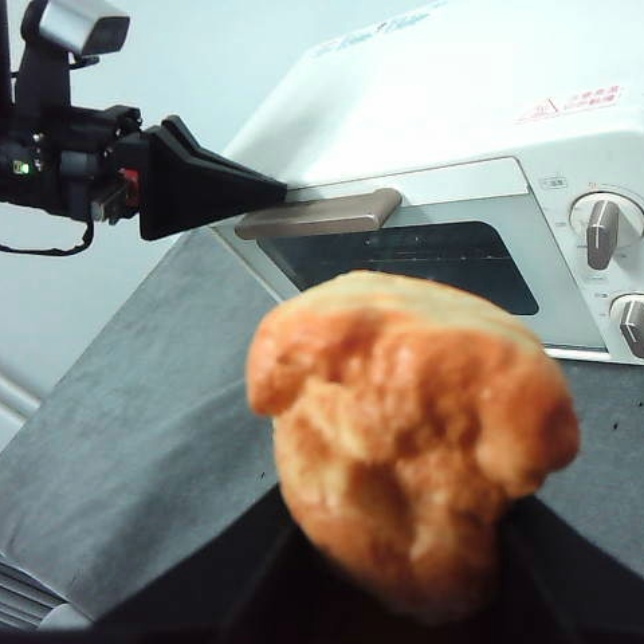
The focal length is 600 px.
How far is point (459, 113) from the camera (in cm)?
33.7
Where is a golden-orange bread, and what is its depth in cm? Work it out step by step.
Pixel: (420, 409)
Endpoints: (252, 343), (511, 498)
Apparent size = √((511 − 252)² + (498 − 343)²) = 302 px
Real size ≈ 4.2 cm
Distance from the camera = focal length × real size / apparent size = 600 × 4.2 / 302 = 8.3 cm
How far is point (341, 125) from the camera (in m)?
0.41
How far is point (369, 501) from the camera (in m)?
0.08
